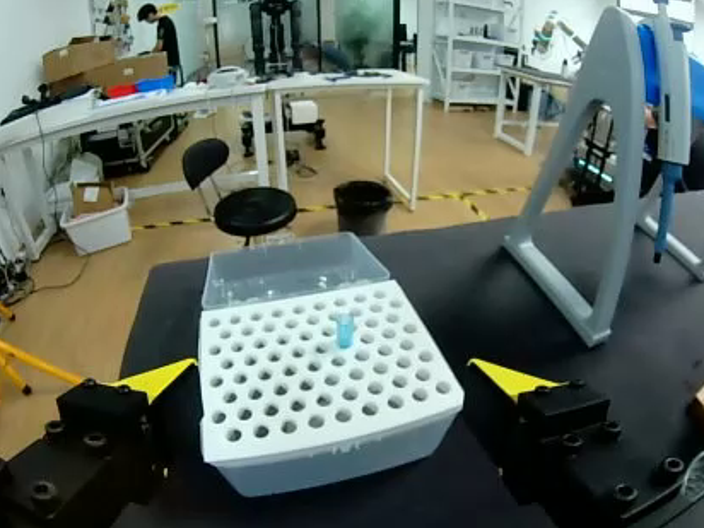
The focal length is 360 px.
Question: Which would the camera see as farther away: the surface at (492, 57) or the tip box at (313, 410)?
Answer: the surface at (492, 57)

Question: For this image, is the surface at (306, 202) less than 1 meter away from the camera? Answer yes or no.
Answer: no

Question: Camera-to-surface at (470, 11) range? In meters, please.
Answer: about 3.68 meters

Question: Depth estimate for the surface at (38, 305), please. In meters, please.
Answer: about 1.27 meters

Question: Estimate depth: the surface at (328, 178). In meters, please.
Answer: about 2.43 meters

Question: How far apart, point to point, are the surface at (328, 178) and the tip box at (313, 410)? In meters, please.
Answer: about 2.37 meters

